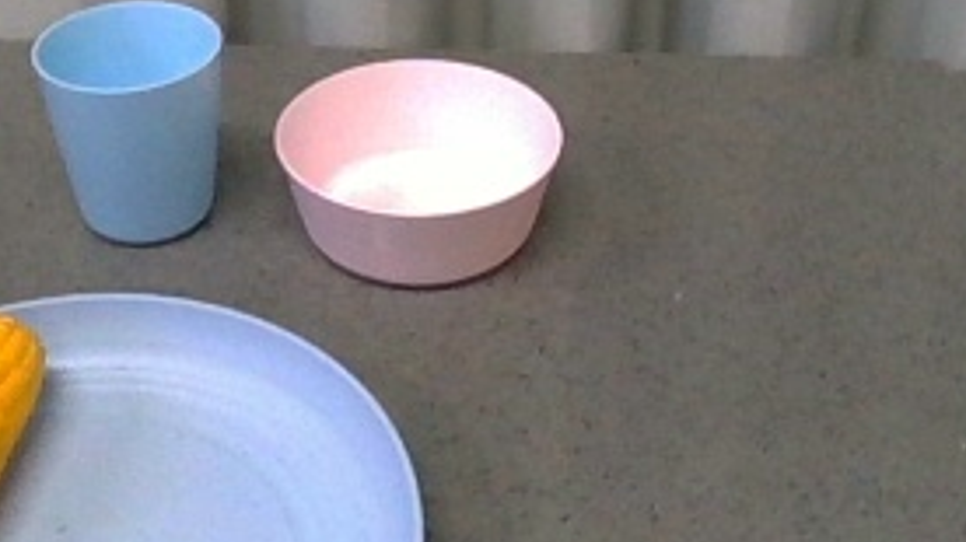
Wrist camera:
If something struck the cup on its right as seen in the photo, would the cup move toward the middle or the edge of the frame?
the edge

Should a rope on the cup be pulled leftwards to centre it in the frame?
no

